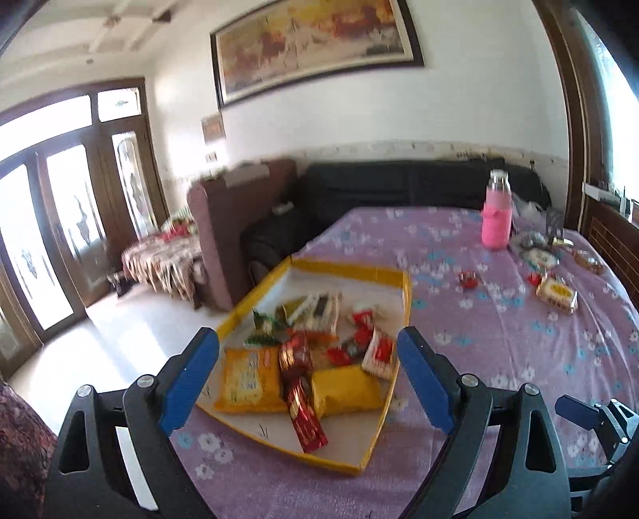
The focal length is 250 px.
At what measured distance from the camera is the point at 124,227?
2389mm

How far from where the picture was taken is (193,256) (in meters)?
1.635

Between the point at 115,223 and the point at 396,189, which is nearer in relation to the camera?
the point at 396,189

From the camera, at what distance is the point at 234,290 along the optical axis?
1.560 metres

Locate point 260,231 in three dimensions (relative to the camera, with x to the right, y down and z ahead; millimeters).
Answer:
(-299, -193, 1527)

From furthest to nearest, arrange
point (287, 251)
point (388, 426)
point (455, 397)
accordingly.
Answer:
point (287, 251), point (388, 426), point (455, 397)

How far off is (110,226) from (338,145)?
2.652m

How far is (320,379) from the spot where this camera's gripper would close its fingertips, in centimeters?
14.3

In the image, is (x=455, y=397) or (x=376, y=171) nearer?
(x=455, y=397)

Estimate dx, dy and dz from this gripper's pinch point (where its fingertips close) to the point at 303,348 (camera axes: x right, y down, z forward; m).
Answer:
(-0.006, 0.067, 0.150)

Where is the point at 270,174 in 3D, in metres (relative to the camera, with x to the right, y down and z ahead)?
(-0.268, -0.622, 1.671)

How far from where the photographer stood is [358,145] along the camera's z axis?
1722 mm

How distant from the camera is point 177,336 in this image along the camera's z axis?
151.3 centimetres

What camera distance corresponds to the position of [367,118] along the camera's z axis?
1.598m

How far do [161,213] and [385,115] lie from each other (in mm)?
2895

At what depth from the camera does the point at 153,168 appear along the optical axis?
8.705 ft

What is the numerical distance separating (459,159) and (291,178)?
1.315 metres

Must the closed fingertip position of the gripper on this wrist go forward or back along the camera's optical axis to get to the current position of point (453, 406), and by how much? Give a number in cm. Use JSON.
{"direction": "back", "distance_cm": 7.2}

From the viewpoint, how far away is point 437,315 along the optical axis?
34.1 centimetres

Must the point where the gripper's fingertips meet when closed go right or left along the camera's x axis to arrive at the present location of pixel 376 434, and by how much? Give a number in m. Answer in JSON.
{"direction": "right", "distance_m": 0.060}

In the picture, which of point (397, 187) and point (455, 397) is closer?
point (455, 397)

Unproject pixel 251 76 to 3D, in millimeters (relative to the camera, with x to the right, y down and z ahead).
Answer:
(-525, -1707, 1751)

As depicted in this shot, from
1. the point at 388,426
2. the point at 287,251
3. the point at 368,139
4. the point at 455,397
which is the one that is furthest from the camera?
the point at 368,139

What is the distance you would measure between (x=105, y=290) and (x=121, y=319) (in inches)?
33.14

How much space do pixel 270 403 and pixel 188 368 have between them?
0.194 meters

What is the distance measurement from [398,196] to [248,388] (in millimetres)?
1565

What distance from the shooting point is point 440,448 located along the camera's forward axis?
0.534 feet
